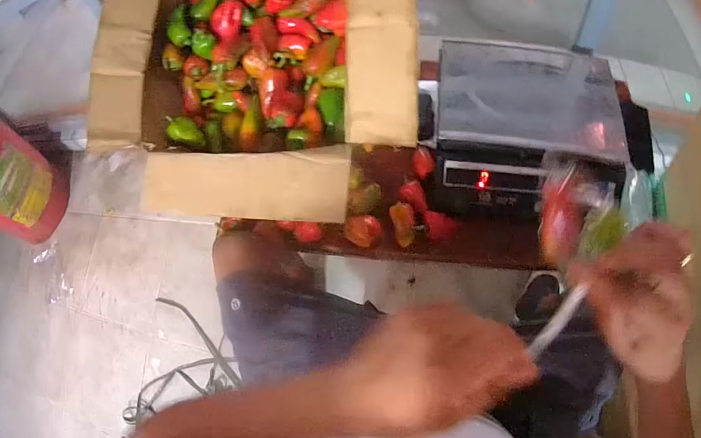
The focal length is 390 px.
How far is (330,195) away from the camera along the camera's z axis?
448 mm

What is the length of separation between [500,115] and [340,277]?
66.3 centimetres

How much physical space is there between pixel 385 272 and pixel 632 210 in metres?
0.711

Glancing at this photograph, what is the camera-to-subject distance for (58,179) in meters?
1.399

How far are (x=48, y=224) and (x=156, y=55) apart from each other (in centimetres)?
144.1

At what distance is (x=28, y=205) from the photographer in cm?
126.6

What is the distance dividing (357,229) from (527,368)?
465 millimetres

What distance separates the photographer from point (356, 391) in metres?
0.230

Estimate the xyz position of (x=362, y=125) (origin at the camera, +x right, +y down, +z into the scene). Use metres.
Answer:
(0.014, -0.107, 0.440)

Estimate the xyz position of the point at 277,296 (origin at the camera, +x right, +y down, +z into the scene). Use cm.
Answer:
(-10.9, 11.7, 57.5)

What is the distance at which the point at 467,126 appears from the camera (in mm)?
609

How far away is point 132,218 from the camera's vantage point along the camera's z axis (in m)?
1.347

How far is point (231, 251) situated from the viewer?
0.628 metres

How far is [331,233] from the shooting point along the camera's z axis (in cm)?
68.4

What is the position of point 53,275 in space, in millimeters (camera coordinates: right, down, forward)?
(-1296, 262, 1341)

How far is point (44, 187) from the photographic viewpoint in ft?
4.355
